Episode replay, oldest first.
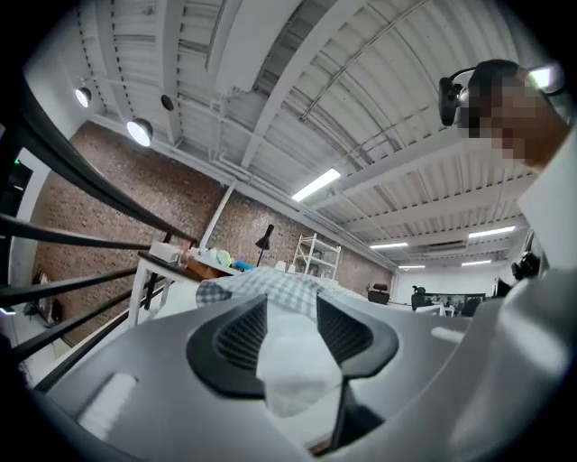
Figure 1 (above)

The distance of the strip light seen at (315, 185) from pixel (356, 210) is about 6 ft.
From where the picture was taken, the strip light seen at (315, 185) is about 7 ft away.
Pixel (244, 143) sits 8 ft from the camera.
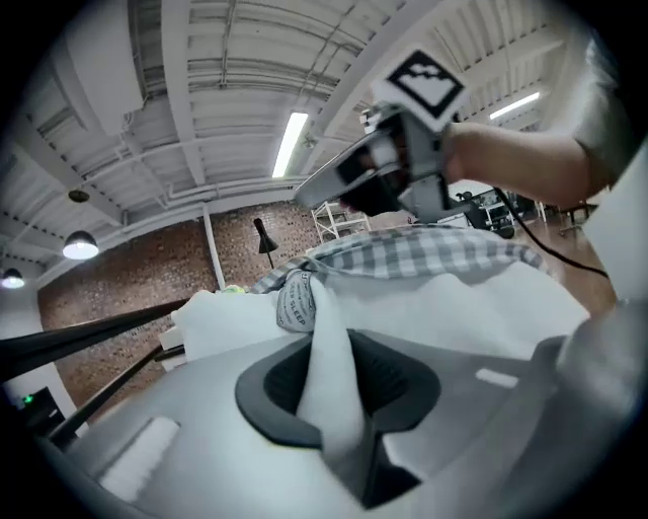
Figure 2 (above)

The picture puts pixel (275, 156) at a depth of 8 ft.
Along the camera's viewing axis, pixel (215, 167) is 7 ft out.
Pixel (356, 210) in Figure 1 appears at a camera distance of 11 ft.
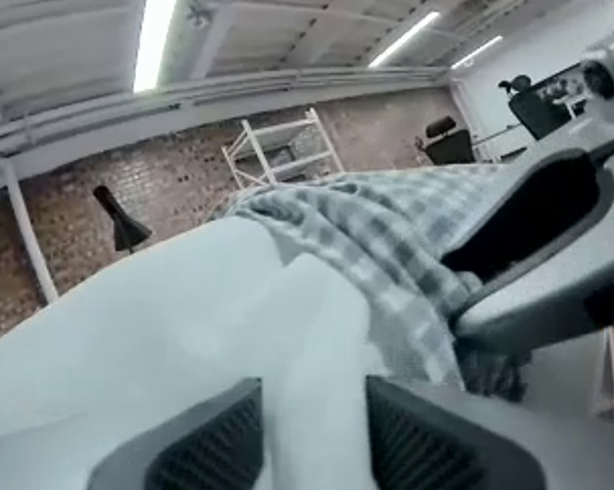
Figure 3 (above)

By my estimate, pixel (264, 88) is 12 ft from the camera.
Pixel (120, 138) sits 9 ft from the camera.
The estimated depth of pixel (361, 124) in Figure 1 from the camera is 5 ft.
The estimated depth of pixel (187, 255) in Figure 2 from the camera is 7 ft.
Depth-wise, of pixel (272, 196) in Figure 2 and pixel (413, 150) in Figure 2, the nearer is pixel (413, 150) in Figure 2.
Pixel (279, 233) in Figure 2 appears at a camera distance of 10 ft.
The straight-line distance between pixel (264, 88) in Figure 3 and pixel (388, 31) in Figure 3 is 7 ft.
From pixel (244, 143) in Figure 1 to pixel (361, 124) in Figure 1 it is 7 ft.
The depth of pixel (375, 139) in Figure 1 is 5 ft.
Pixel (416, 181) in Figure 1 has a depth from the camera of 6 ft.
